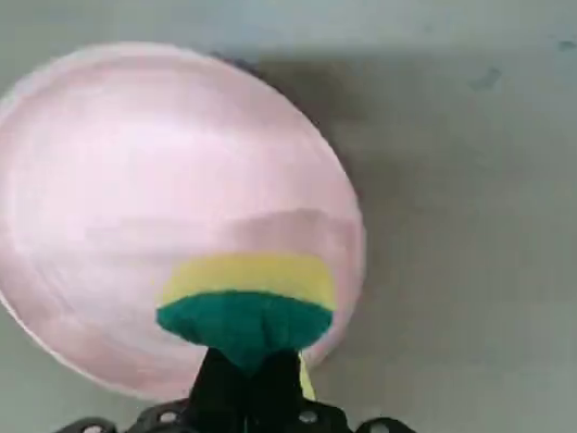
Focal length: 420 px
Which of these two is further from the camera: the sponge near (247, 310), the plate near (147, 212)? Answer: Of the sponge near (247, 310) and the plate near (147, 212), the camera is farther from the plate.
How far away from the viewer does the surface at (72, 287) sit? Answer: Relative to the camera, the surface at (72, 287) sits at a depth of 24.2 centimeters.
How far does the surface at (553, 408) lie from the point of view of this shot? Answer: Seen from the camera, the surface at (553, 408) lies at a depth of 27.4 centimeters.
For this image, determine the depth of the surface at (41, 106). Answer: Measured from the camera, the surface at (41, 106) is 20.1 centimeters away.
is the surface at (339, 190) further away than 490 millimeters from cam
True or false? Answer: false
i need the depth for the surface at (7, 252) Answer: The surface at (7, 252) lies at roughly 22.7 centimeters from the camera.
